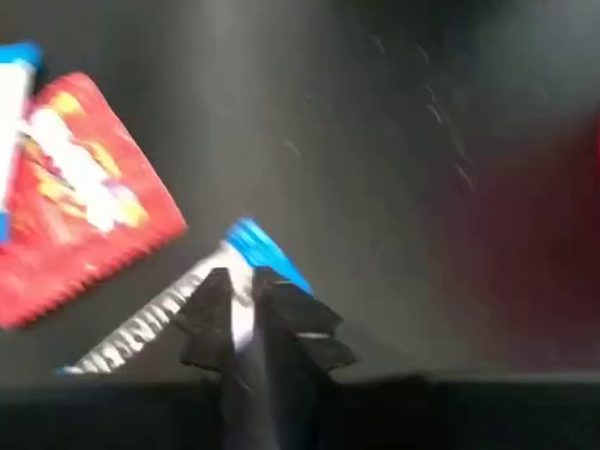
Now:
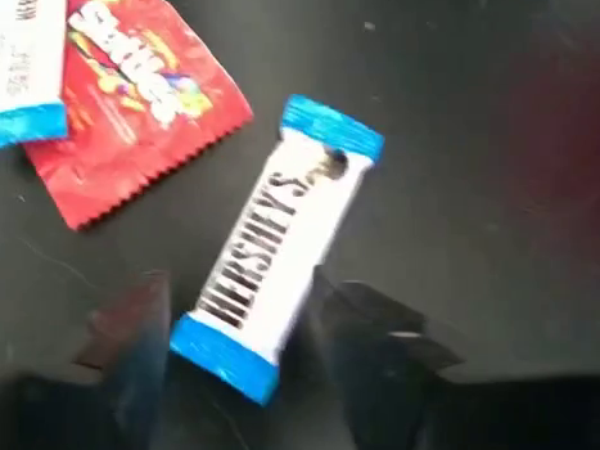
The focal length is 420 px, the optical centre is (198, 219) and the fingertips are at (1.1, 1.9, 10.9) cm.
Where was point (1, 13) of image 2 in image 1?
out of view
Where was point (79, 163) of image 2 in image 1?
[18, 264]
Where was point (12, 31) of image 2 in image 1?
out of view
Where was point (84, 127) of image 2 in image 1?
[26, 230]
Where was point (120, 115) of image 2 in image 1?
[61, 219]
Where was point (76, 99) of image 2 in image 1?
[22, 203]
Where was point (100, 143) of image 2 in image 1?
[40, 245]
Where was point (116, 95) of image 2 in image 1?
[59, 201]
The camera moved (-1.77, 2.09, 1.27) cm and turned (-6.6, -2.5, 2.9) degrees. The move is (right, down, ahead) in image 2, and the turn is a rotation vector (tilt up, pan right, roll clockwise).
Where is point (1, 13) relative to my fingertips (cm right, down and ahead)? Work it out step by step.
Match in image 1: out of view, so can't triangulate
Estimated depth ≈ 14.9 cm
Right of the camera = (x - centre x) × depth / focal length = (1 - 198) × 14.9 / 420 = -7.0 cm
Down from the camera = (y - centre y) × depth / focal length = (13 - 219) × 14.9 / 420 = -7.3 cm
From the fingertips = (right, down, depth) - fingertips = (-7.0, -7.3, 14.9) - (1.1, 1.9, 10.9) = (-8.1, -9.2, 4.0) cm
Between the fingers? no
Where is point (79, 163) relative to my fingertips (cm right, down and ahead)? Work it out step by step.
Match in image 1: (18, 264)
Lens distortion: small
With the camera's turn undone = (18, 264) rotated by (6.6, 2.5, -2.9) degrees = (42, 223)
Shift in y = 223 - 163 = 60 px
Pixels from centre = 223 - 219 = 4 px
Depth = (focal length × move down - pixels from centre × move ahead) / shift = (420 × 2.09 - 4 × 1.27) / 60 = (877.8 - 5.08) / 60 = 872.72 / 60 = 14.5 cm
Right of the camera = (x - centre x) × depth / focal length = (79 - 198) × 14.5 / 420 = -4.1 cm
Down from the camera = (y - centre y) × depth / focal length = (163 - 219) × 14.5 / 420 = -1.9 cm
From the fingertips = (right, down, depth) - fingertips = (-4.1, -1.9, 14.5) - (1.1, 1.9, 10.9) = (-5.2, -3.8, 3.6) cm
Between the fingers? no
